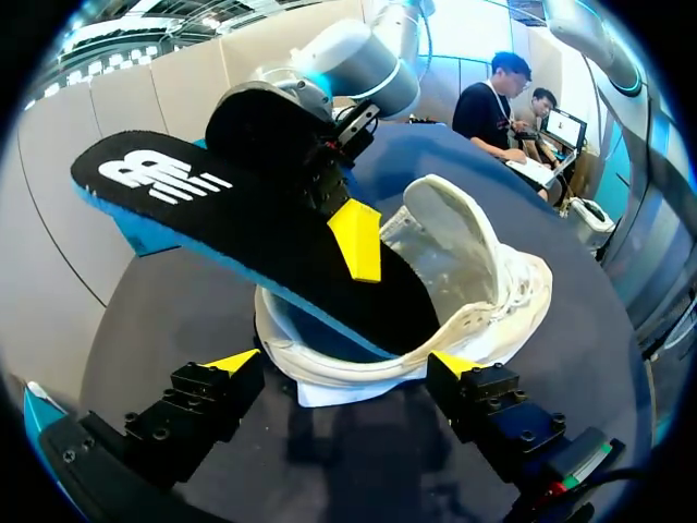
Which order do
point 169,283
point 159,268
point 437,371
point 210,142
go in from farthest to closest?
point 159,268 → point 169,283 → point 210,142 → point 437,371

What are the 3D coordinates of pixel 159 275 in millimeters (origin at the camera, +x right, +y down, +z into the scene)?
(-342, 15, 321)

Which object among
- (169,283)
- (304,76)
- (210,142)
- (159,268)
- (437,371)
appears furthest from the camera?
(159,268)

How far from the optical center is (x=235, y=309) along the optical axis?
25.6 cm

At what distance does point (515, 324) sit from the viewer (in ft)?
0.479

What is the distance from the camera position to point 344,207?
0.385ft

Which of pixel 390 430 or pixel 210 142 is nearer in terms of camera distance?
pixel 210 142

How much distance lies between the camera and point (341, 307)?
0.099 m

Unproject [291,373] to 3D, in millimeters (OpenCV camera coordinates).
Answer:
(-37, 71, 140)

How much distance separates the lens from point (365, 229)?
0.378 feet

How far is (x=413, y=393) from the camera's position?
0.175 metres

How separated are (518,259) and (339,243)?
0.464 feet

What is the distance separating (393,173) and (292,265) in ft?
1.425

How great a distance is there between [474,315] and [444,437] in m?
0.120

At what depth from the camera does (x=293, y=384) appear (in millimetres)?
192

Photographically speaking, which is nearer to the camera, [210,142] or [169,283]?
[210,142]

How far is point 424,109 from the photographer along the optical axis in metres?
1.677

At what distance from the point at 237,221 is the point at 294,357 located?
0.083m

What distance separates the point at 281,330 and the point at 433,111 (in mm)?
2301

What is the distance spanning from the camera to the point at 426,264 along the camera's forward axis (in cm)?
16.7

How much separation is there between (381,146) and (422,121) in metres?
0.986

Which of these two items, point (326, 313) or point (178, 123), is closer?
point (326, 313)

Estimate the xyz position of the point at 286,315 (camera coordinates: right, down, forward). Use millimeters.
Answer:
(-33, 27, 125)
